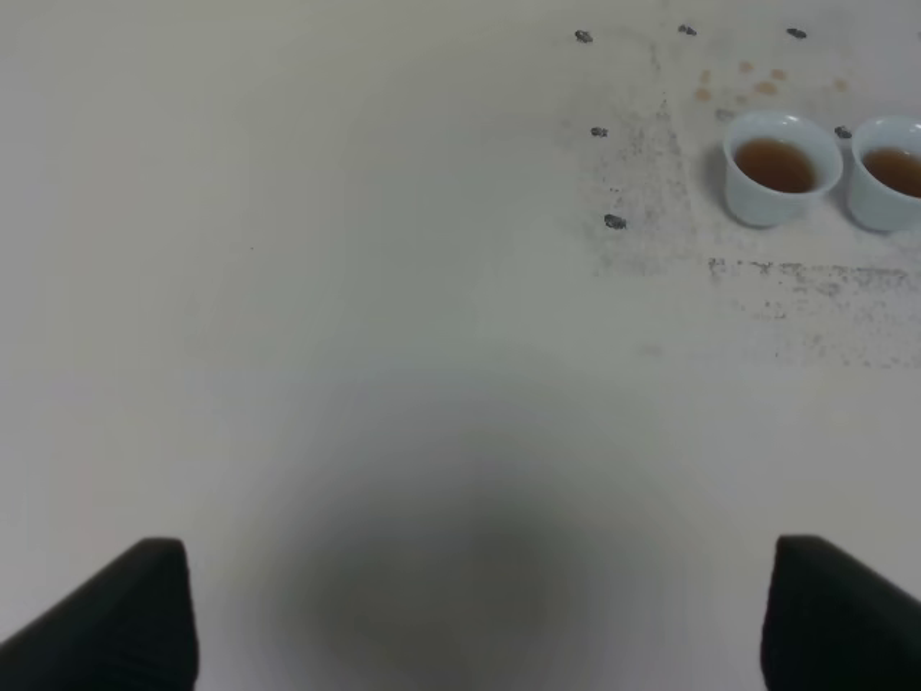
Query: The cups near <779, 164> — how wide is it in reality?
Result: 0.062m
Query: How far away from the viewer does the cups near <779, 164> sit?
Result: 0.479m
